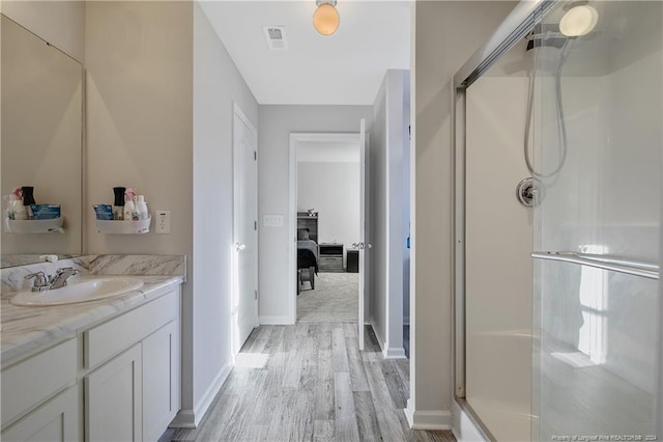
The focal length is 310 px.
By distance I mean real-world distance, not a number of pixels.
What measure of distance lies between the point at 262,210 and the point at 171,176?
172cm

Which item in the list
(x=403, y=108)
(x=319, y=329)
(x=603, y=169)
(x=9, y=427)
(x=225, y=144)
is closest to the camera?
(x=9, y=427)

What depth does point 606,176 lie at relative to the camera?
1.21m

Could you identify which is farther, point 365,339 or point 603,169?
point 365,339

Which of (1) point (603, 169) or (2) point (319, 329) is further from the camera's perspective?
(2) point (319, 329)

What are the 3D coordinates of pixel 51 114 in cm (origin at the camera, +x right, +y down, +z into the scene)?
(-140, -53, 156)

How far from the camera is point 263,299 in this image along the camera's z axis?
11.4ft

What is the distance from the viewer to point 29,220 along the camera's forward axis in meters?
1.46

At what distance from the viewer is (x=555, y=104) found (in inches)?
50.3

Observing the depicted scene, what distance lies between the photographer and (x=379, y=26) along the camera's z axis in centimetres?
205

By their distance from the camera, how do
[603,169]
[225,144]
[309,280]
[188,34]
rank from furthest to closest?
[309,280] → [225,144] → [188,34] → [603,169]

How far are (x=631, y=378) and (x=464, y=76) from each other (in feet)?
5.01

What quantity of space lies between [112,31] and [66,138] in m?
0.65

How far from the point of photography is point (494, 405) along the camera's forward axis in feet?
5.47

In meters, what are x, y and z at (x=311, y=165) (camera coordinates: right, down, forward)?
(-0.50, -1.38, 7.76)

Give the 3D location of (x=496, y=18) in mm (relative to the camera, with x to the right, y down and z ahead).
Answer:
(948, -1162, 1790)

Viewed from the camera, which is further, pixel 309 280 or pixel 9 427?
pixel 309 280

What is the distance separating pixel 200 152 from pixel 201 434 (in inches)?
62.1

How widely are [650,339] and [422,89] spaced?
149 centimetres

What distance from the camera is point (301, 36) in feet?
7.17

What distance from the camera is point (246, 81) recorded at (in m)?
2.90

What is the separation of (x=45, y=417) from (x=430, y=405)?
1.70 meters

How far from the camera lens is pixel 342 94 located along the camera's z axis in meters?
3.20
